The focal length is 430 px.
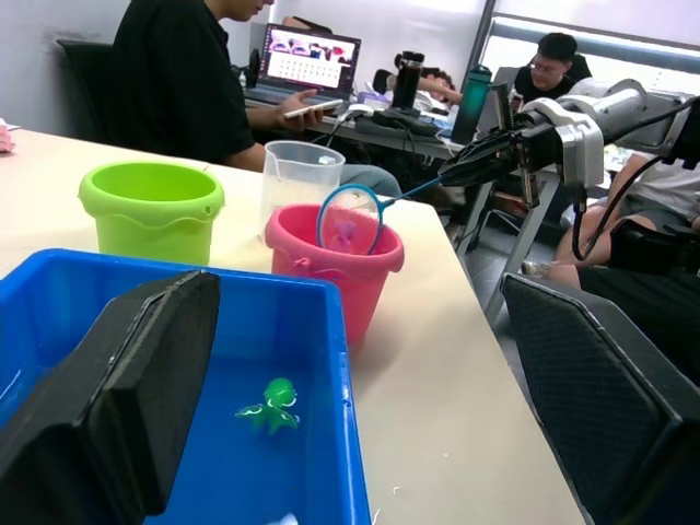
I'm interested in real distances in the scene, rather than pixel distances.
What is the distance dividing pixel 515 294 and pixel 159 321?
7.4 cm

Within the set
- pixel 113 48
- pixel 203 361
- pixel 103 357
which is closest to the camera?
pixel 103 357

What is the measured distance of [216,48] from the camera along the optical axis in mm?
878

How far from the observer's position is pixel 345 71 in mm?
1413

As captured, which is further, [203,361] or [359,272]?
[359,272]

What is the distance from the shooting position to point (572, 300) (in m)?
0.08

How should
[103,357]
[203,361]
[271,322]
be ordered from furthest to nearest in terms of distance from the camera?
[271,322], [203,361], [103,357]

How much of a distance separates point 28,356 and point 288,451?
16.6cm

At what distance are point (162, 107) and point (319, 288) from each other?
0.77 metres

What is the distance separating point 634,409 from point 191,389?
0.07 m

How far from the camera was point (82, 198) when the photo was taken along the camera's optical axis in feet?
1.07

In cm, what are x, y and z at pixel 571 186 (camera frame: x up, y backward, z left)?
(6.8, -37.2, -20.0)

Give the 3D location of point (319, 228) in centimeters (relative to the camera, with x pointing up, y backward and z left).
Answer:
(3.3, -39.6, 2.2)

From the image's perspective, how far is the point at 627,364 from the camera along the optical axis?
0.204 feet

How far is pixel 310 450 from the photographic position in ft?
0.79

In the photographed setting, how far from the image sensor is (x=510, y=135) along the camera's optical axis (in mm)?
378

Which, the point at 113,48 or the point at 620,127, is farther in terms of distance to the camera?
the point at 113,48

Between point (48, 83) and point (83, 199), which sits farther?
point (48, 83)

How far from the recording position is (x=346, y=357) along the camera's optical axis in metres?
0.24

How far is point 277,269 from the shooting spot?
35.4 centimetres

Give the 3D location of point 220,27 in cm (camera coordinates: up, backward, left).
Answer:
(50.1, -90.7, 26.1)

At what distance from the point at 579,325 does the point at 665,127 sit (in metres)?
0.43

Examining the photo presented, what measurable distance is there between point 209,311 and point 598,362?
0.07 metres
